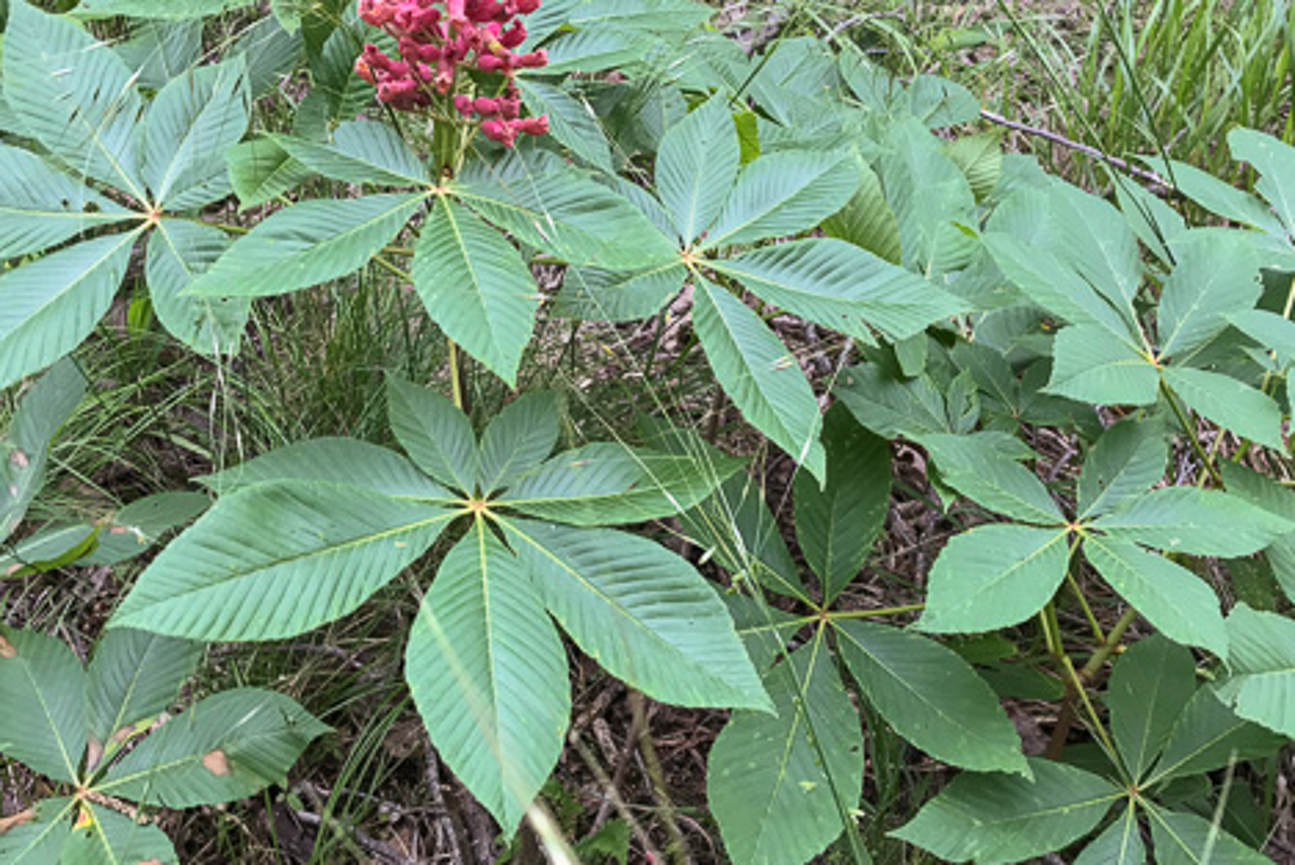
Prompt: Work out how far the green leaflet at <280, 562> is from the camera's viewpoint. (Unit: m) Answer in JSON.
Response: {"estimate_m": 0.507}

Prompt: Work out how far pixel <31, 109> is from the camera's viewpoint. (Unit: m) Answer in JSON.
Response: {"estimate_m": 0.594}

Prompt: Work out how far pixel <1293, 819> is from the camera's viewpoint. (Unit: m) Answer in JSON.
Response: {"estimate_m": 0.709}

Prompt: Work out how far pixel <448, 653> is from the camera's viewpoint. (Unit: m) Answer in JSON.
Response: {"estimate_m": 0.481}

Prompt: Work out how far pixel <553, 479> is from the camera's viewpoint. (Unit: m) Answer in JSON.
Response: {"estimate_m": 0.562}

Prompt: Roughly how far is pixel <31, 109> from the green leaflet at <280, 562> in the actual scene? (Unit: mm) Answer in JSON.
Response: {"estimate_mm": 231}

